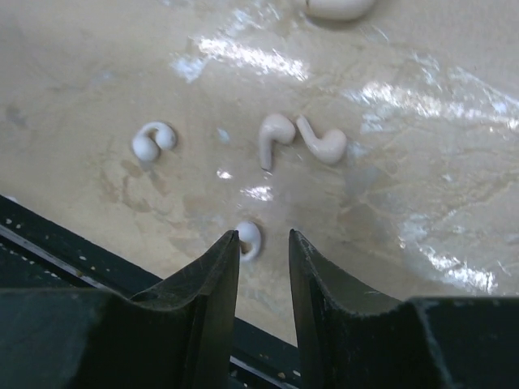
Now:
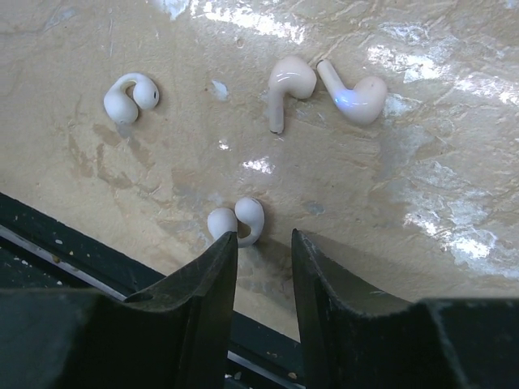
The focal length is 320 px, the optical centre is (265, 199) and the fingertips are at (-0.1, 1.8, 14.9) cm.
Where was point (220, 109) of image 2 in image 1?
[223, 150]
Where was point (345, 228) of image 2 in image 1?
[321, 244]
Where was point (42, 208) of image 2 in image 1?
[73, 228]
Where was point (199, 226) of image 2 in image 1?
[204, 243]
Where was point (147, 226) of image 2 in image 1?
[161, 243]
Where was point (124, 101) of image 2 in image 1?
[147, 143]
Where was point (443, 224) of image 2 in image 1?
[395, 240]
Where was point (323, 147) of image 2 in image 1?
[302, 181]
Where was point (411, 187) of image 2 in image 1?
[369, 212]
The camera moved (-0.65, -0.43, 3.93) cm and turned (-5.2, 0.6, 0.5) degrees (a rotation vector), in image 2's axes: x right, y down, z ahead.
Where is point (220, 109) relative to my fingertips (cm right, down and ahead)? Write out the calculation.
Match in image 1: (223, 150)
Lens distortion: small
Corrected for the turn = (223, 150) rotated by (5.2, -0.6, -0.5) degrees = (218, 120)
Disparity in y = 120 - 109 = 11 px
Pixels from centre = 120 - 199 = -79 px
Depth = (focal length * move down - pixels from centre * move ahead) / disparity = (320 * (-0.43) - (-79) * 3.93) / 11 = (-137.6 - (-310.47)) / 11 = 172.87 / 11 = 15.7 cm
Right of the camera = (x - centre x) * depth / focal length = (220 - 265) * 15.7 / 320 = -2.2 cm
Down from the camera = (y - centre y) * depth / focal length = (109 - 199) * 15.7 / 320 = -4.4 cm
From the fingertips = (right, down, depth) - fingertips = (-2.2, -4.4, 15.7) - (-0.1, 1.8, 14.9) = (-2.1, -6.2, 0.8) cm
Between the fingers? no
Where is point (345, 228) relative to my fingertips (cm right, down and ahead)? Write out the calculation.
Match in image 1: (321, 244)
Lens distortion: small
Corrected for the turn = (321, 244) rotated by (5.2, -0.6, -0.5) degrees = (317, 214)
Disparity in x = 317 - 345 = -28 px
Pixels from centre = 317 - 265 = 52 px
Depth = (focal length * move right - pixels from centre * move ahead) / disparity = (320 * (-0.65) - 52 * 3.93) / (-28) = (-208 - 204.36) / (-28) = -412.36 / (-28) = 14.7 cm
Right of the camera = (x - centre x) * depth / focal length = (345 - 265) * 14.7 / 320 = 3.7 cm
Down from the camera = (y - centre y) * depth / focal length = (228 - 199) * 14.7 / 320 = 1.3 cm
From the fingertips = (right, down, depth) - fingertips = (3.7, 1.3, 14.7) - (-0.1, 1.8, 14.9) = (3.8, -0.5, -0.2) cm
Between the fingers? maybe
